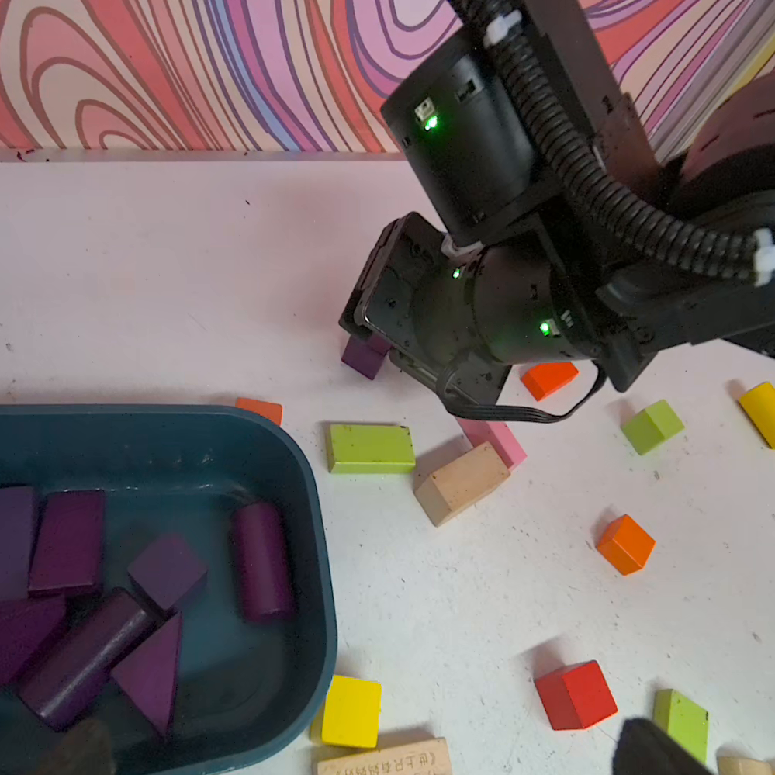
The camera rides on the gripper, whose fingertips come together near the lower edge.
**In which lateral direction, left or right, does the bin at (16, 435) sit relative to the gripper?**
Left.

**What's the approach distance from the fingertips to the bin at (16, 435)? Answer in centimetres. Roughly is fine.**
About 17 centimeters.

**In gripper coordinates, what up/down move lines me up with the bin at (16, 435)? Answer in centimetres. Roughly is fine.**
Down: 2 centimeters.

